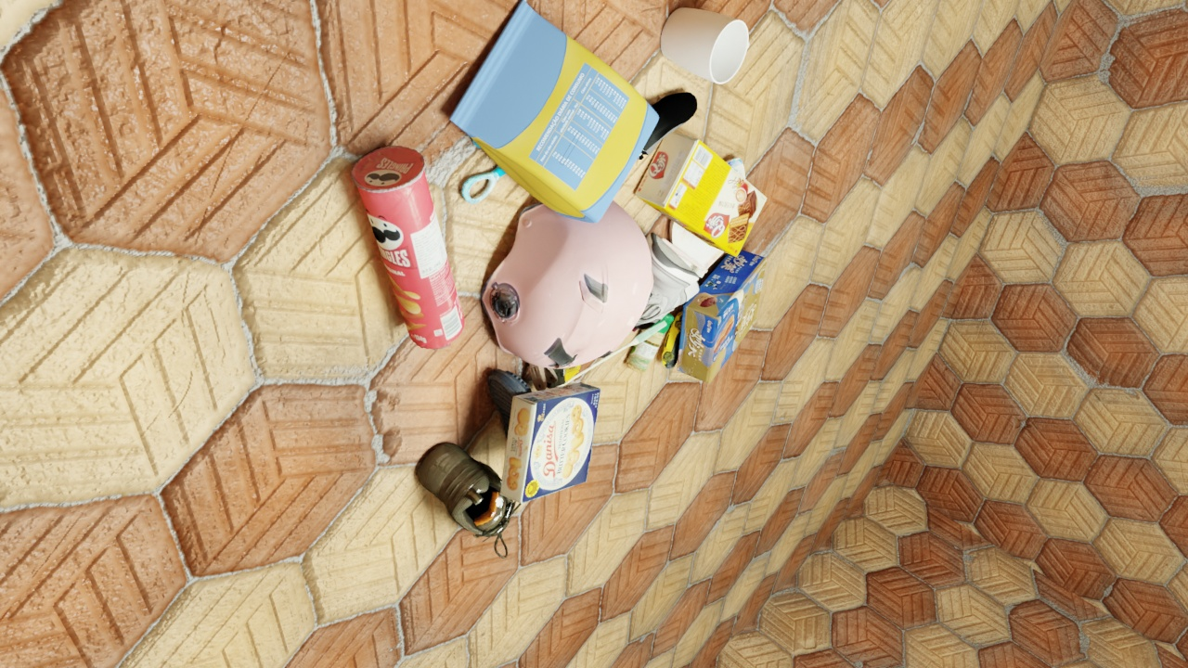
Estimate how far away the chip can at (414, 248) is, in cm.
91.9
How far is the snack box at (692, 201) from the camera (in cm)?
129.0
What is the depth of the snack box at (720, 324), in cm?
152.0
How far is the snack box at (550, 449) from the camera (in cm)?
117.1
